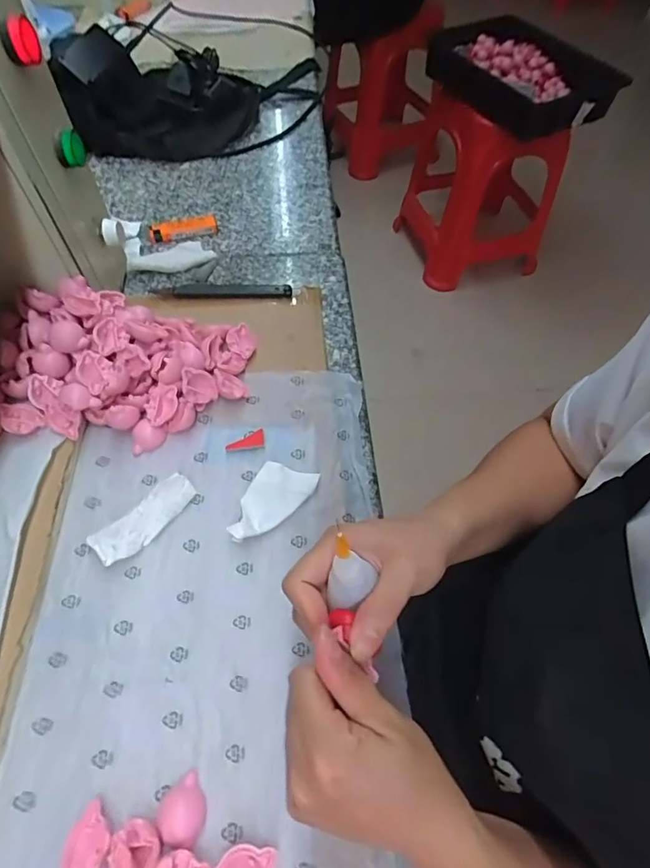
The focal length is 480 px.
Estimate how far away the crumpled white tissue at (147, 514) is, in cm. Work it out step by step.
Opposite edges: (97, 556), (191, 483)
True size ≈ 9.1 cm
Apparent size = sqrt((191 - 97)^2 + (556 - 483)^2) = 119 px
Depth = focal length * true size / apparent size = 480 * 9.1 / 119 = 36.7 cm
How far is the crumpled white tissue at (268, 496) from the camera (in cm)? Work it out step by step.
Opposite edges: (290, 468), (237, 541)
True size ≈ 7.2 cm
Apparent size = sqrt((290 - 237)^2 + (541 - 468)^2) = 90 px
Depth = focal length * true size / apparent size = 480 * 7.2 / 90 = 38.4 cm
